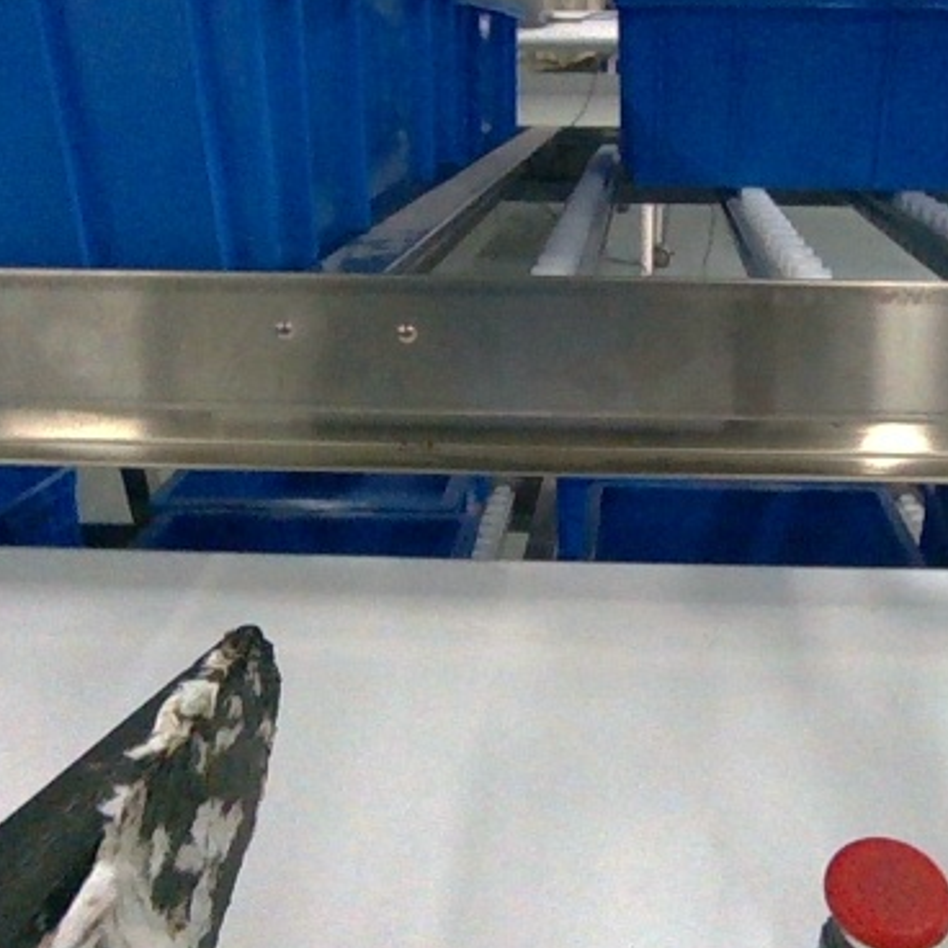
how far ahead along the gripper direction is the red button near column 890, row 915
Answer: Along the tool axis, the red button near column 890, row 915 sits beyond the tool tip by 0.110 meters.
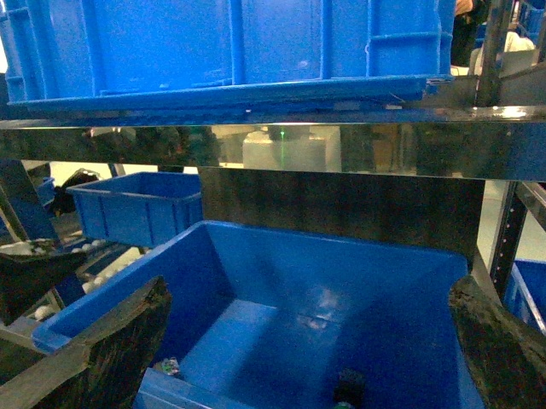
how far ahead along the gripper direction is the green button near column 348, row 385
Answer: Along the tool axis, the green button near column 348, row 385 sits beyond the tool tip by 0.199 meters.
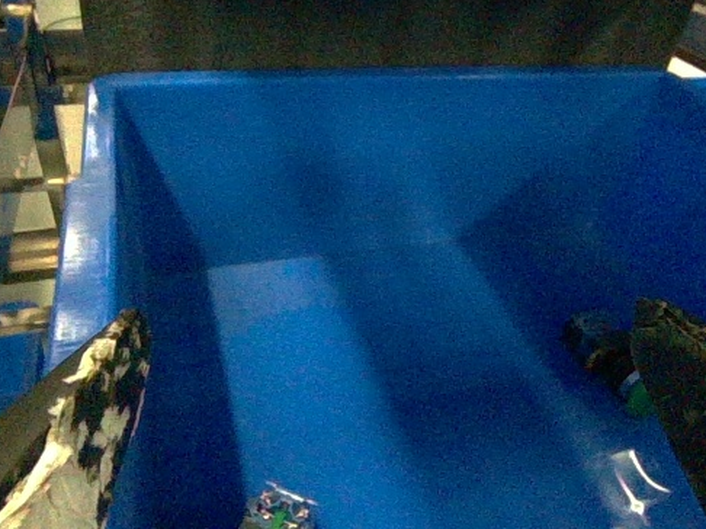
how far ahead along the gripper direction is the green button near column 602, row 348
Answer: Along the tool axis, the green button near column 602, row 348 sits beyond the tool tip by 0.222 meters.
